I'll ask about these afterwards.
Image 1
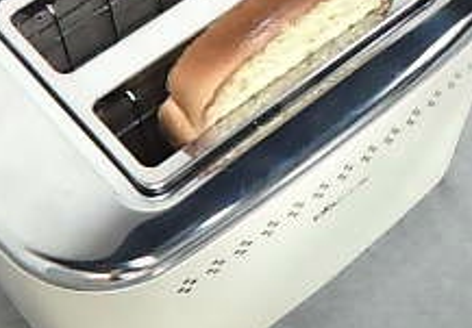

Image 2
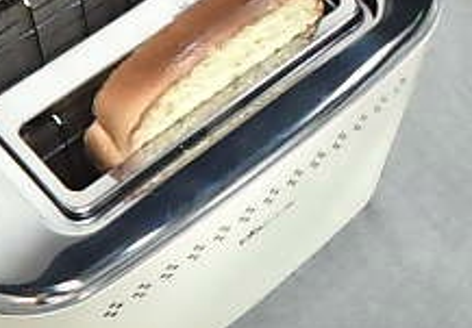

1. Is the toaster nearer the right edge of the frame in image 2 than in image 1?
no
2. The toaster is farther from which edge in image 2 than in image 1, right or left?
right
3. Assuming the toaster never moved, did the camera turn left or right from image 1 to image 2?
right
